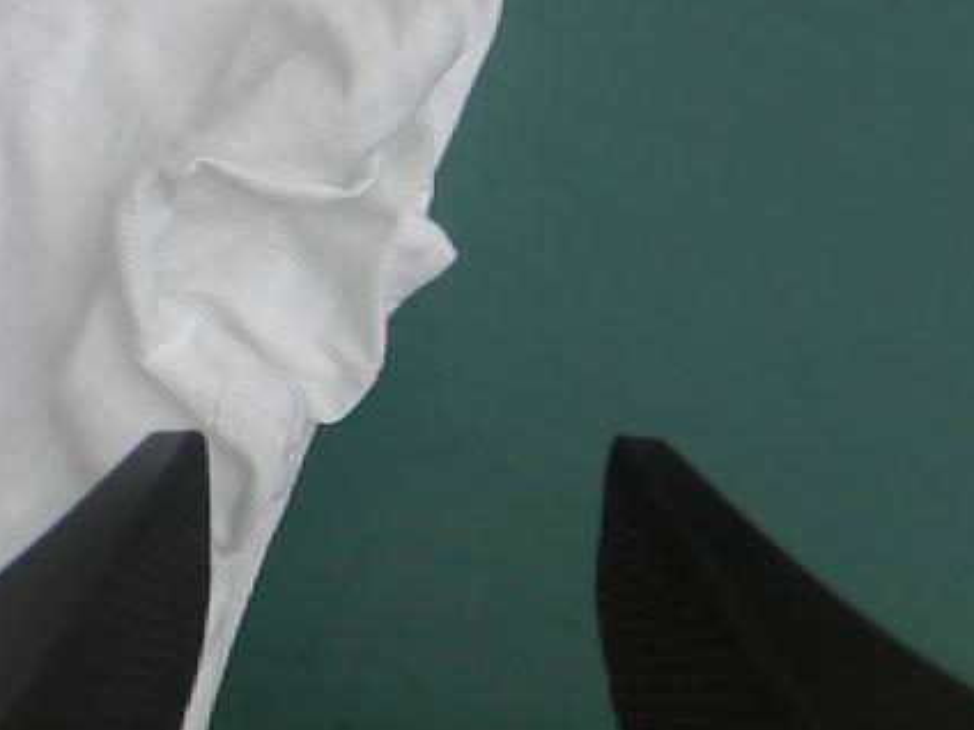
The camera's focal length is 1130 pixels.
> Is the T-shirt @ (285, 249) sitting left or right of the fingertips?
left
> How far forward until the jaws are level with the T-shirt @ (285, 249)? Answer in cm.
17
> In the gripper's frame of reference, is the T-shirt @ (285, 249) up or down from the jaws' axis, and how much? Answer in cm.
down by 4
